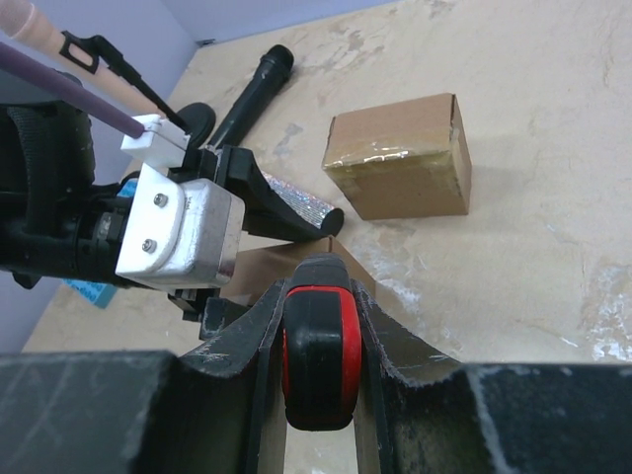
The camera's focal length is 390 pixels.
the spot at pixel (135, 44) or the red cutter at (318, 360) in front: the red cutter at (318, 360)
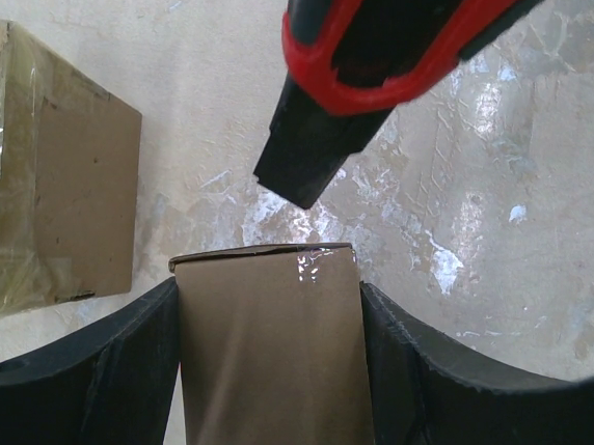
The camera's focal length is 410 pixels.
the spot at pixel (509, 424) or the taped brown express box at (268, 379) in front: the spot at pixel (509, 424)
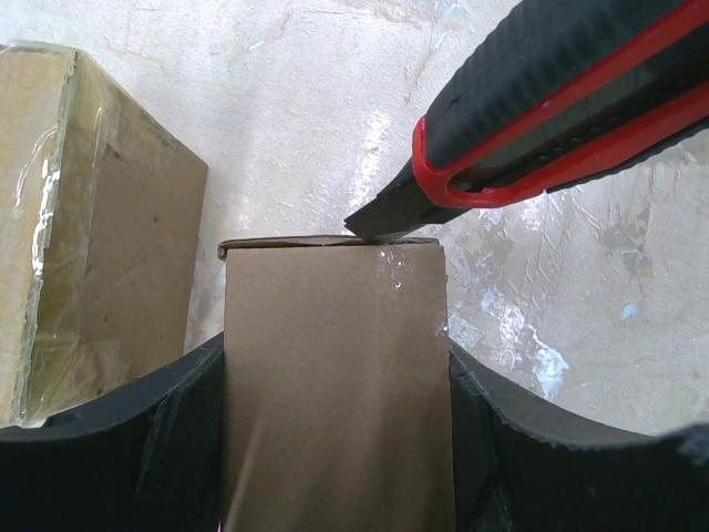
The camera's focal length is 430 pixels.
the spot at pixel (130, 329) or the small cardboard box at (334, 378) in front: the small cardboard box at (334, 378)
